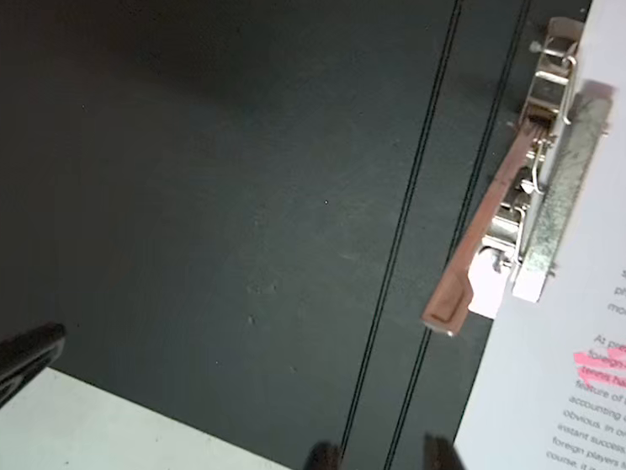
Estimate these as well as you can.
The spot at pixel 436,267 has a depth from the camera of 0.205 m.
From where the picture was taken, the spot at pixel 394,248 is about 0.207 m away.
The camera sees the spot at pixel 192,357 at a depth of 0.263 m.
From the camera, the spot at pixel 421,291 is more distant than the clip at 546,171 by 0.036 m.
